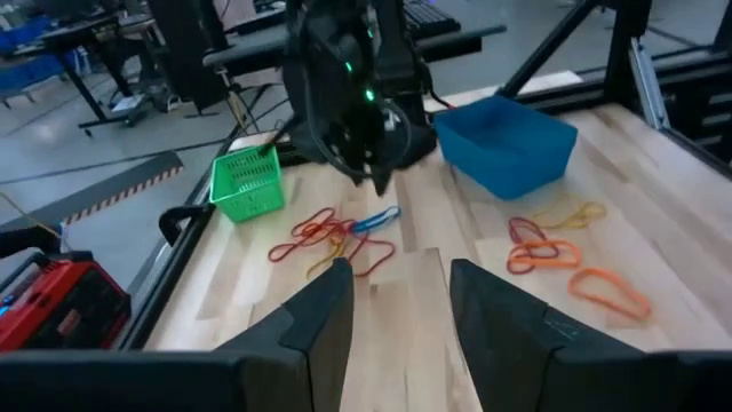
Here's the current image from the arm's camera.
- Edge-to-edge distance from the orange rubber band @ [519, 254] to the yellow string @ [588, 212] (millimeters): 23
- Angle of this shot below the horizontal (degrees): 37
